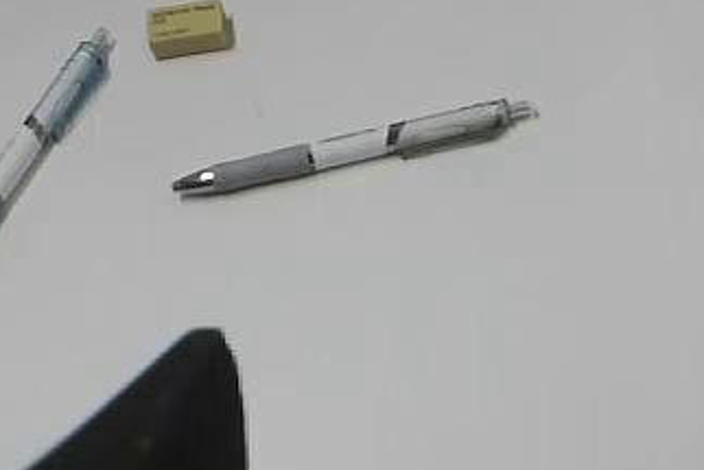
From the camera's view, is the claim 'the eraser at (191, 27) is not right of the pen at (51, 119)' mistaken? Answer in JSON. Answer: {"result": "yes"}
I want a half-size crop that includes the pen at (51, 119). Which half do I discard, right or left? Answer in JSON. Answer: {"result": "right"}
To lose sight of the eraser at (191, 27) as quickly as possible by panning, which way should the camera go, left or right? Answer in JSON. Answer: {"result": "right"}
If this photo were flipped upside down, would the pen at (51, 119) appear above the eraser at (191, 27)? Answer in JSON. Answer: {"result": "yes"}
